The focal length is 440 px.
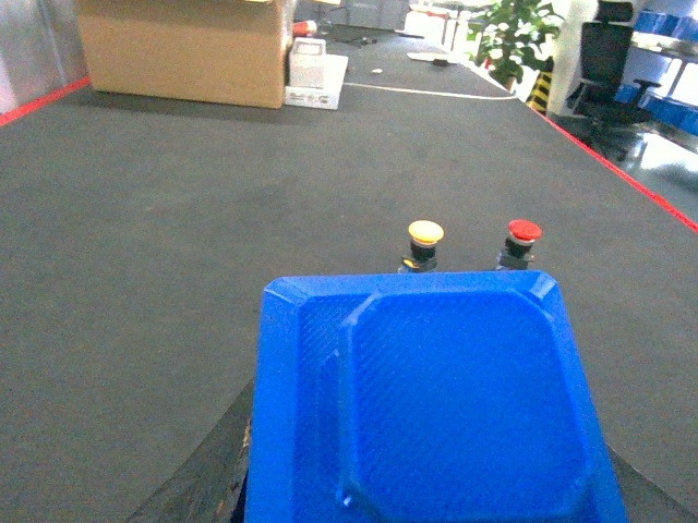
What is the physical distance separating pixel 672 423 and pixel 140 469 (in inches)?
18.38

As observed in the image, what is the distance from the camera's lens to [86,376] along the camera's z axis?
393 mm

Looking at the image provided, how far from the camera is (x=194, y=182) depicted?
737 millimetres

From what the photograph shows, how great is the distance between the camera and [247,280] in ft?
1.731

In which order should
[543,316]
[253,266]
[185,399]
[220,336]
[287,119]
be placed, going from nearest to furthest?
1. [543,316]
2. [185,399]
3. [220,336]
4. [253,266]
5. [287,119]

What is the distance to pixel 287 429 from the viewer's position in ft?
0.201

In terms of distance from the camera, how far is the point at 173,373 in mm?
407

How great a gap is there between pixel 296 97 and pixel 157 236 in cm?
69.7

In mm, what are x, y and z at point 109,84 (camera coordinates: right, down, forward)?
(-604, -458, 1062)

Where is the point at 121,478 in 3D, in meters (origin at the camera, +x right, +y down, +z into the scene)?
(-0.175, 0.153, 0.324)

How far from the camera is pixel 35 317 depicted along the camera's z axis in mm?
446

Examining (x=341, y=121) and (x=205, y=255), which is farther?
(x=341, y=121)

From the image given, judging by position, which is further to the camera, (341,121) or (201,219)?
(341,121)

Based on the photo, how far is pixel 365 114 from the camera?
3.814 ft

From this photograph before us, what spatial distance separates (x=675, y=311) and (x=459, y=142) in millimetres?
628

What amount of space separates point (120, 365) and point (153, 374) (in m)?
0.034

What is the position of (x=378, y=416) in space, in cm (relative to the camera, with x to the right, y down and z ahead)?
(0.3, 2.0, 6.1)

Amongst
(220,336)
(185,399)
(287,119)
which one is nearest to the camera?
(185,399)

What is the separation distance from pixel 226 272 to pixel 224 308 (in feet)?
0.223

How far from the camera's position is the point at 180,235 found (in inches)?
23.48

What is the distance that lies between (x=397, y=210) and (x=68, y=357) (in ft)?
1.620

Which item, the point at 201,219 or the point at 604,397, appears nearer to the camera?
the point at 604,397

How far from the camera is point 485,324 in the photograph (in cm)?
6.7
